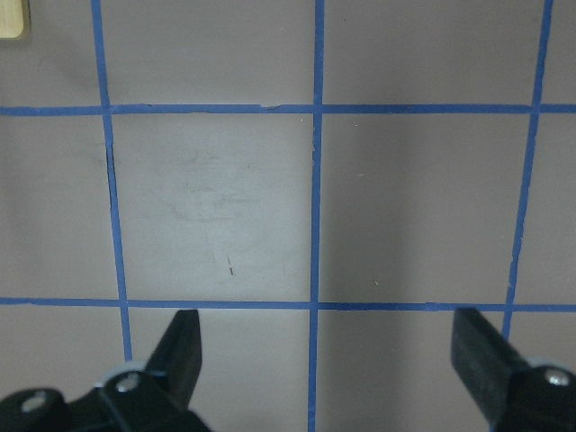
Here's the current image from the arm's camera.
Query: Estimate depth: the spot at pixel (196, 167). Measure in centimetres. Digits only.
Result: 48.6
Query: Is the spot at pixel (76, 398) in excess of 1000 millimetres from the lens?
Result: No.
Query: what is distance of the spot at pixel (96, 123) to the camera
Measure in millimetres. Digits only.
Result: 477
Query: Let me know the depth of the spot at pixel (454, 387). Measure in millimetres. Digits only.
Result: 543
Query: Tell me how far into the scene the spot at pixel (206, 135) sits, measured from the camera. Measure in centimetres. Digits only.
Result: 47.7
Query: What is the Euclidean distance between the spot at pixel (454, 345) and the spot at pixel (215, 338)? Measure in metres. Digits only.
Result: 0.438
